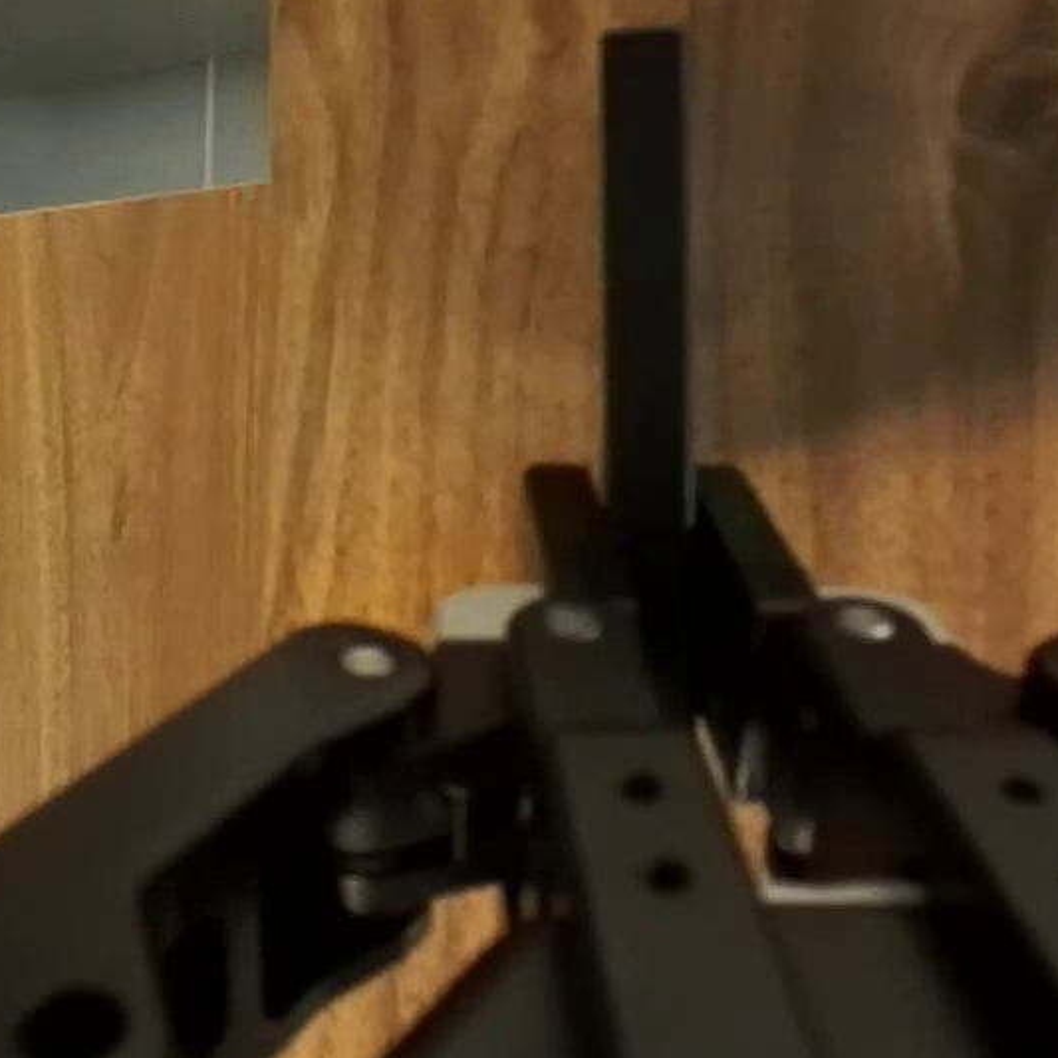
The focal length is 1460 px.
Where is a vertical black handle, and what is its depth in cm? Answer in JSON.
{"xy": [644, 231], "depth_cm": 15.0}
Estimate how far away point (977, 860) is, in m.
0.090
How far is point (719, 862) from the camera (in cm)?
9.0
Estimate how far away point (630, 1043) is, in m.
0.072
